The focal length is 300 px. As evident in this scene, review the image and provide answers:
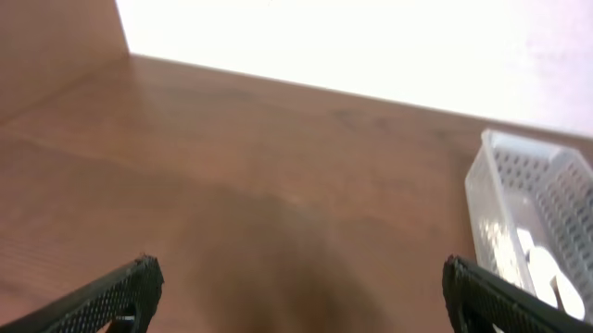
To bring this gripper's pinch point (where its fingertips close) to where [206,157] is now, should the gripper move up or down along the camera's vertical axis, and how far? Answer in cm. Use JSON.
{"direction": "up", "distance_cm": 4.9}

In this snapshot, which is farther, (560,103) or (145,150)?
(560,103)

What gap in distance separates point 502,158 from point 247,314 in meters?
0.416

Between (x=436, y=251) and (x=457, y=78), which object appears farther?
(x=457, y=78)

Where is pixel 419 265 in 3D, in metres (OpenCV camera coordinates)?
(0.145, 0.119, 0.363)

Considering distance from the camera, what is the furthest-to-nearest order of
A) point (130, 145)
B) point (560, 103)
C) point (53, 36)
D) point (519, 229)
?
point (560, 103) → point (53, 36) → point (130, 145) → point (519, 229)

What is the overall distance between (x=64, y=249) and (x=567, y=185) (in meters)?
0.633

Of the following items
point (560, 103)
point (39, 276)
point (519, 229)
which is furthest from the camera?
point (560, 103)

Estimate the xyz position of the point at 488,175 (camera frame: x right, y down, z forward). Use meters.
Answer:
(0.246, 0.010, 0.388)

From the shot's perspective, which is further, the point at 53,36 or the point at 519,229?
the point at 53,36

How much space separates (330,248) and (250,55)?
473 mm

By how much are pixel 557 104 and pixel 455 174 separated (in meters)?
0.309

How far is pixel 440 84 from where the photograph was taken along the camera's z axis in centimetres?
61.4

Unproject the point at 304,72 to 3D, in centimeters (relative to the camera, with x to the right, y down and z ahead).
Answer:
(1.1, -20.9, 65.9)

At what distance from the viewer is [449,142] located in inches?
22.06

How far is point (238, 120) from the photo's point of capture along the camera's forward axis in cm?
54.5

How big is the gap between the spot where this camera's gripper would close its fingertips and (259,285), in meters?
0.252

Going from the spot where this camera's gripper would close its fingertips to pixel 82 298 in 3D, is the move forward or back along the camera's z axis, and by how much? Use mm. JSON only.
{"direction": "back", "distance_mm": 30}

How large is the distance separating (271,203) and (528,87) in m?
0.558

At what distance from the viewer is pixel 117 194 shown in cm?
39.5

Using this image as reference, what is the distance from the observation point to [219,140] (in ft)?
1.637

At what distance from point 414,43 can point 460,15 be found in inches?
3.36

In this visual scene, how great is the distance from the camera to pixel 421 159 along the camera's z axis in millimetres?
514

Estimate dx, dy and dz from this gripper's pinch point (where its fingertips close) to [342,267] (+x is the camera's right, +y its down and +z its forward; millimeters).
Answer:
(51, 83, 255)

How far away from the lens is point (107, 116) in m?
0.518

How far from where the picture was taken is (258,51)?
648 mm

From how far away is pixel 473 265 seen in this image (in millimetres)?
82
